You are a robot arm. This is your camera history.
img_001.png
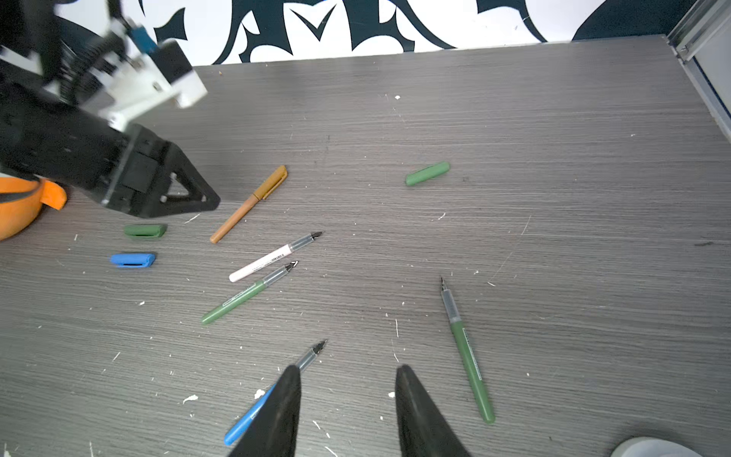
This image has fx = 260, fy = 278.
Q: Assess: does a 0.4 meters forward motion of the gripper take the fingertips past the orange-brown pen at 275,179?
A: yes
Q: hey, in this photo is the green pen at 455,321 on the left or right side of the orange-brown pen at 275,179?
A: right
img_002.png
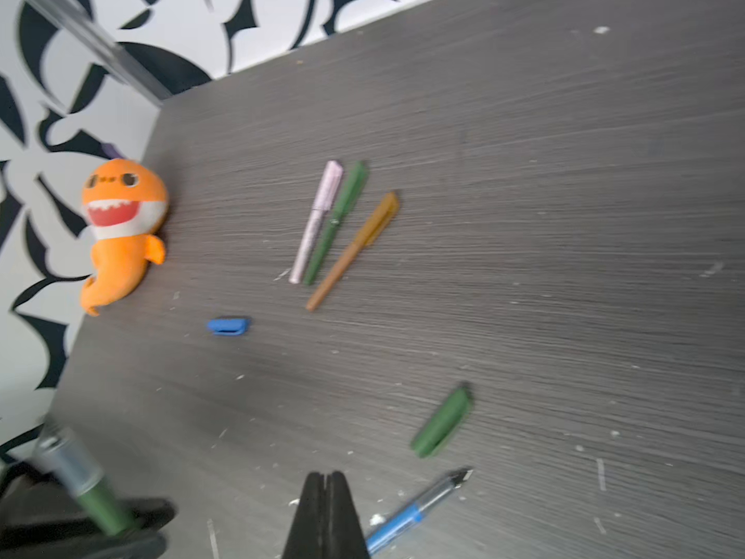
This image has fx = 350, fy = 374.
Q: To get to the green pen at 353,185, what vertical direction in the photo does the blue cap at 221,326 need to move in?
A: up
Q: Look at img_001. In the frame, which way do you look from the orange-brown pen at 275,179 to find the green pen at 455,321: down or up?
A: down
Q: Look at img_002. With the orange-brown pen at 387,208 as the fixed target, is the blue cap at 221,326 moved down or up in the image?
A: up
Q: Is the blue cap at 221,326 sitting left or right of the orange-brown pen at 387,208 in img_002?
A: left
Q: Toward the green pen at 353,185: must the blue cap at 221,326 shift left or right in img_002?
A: right
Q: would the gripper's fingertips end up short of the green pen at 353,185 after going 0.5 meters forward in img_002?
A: no
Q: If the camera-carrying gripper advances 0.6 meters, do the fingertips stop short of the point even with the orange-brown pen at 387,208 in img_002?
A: no
